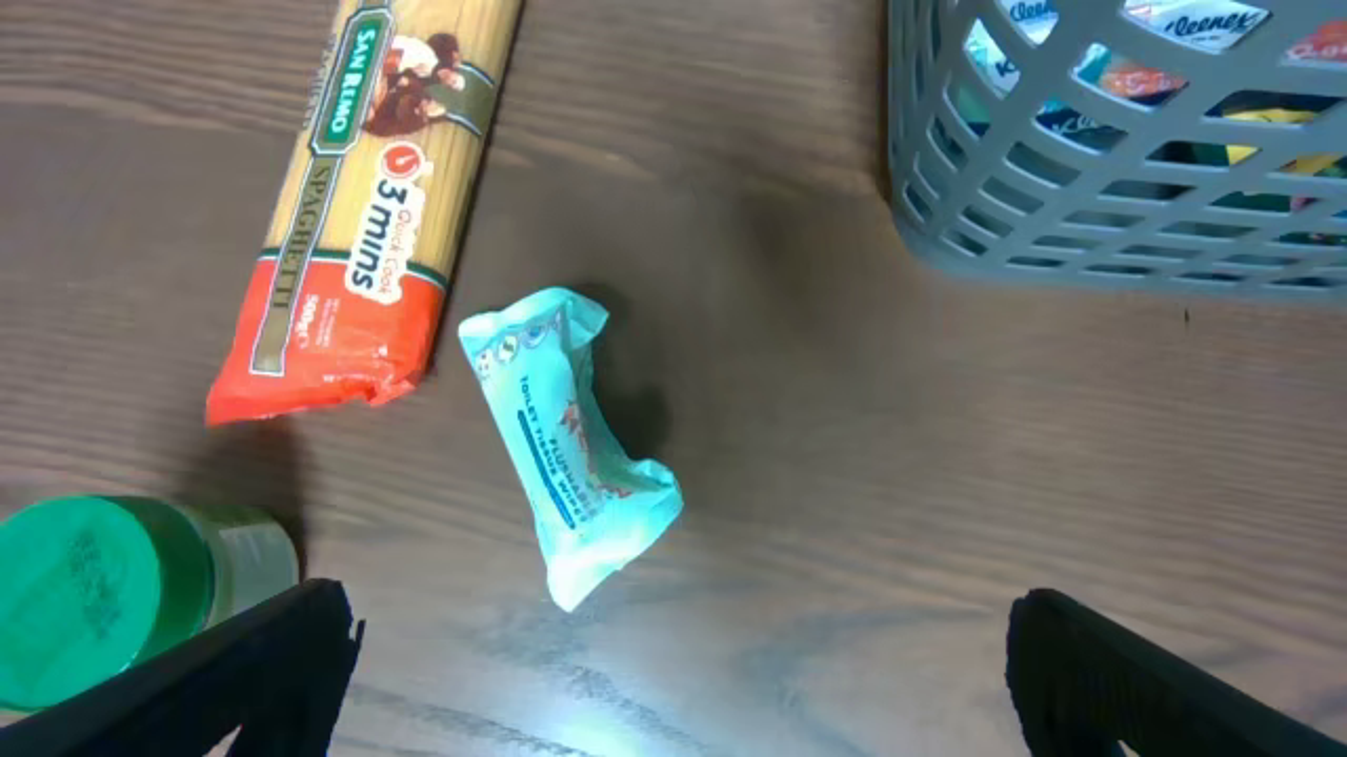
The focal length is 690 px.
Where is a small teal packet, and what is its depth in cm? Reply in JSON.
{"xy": [571, 446], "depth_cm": 24.7}
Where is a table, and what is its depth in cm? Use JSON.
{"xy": [685, 705], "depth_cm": 28.0}
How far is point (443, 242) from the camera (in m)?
0.308
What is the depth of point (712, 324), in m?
0.318
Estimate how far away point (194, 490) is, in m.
0.302
